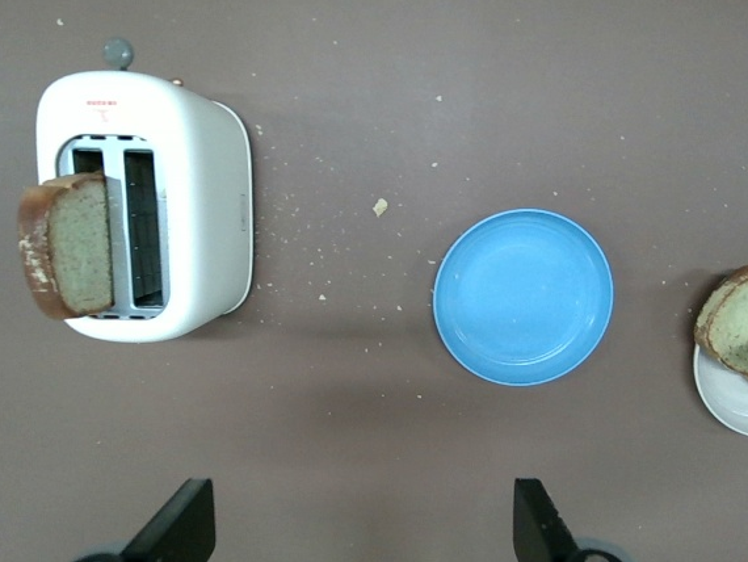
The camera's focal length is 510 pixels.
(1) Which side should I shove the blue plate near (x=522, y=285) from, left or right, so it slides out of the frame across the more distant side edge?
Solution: right
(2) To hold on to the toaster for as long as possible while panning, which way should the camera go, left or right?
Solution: left
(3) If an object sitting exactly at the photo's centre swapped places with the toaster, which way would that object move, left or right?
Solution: left
